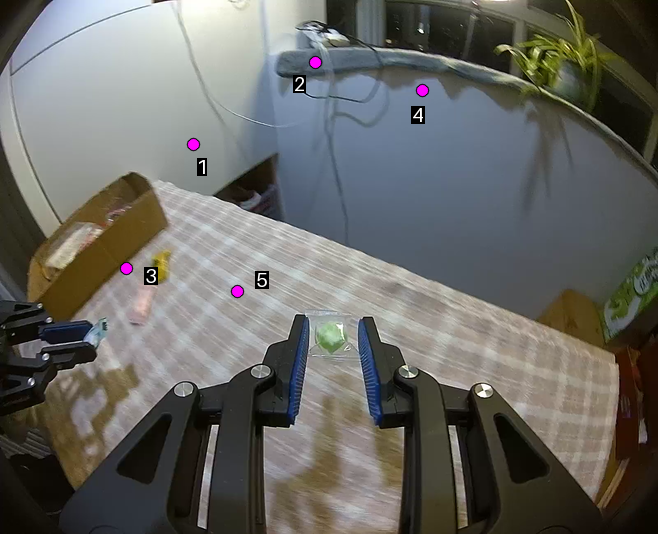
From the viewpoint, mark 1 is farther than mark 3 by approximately 227 millimetres.
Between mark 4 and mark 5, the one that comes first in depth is mark 5.
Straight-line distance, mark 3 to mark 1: 364 millimetres.
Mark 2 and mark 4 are 269 millimetres apart.
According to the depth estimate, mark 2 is 478 millimetres from the camera.
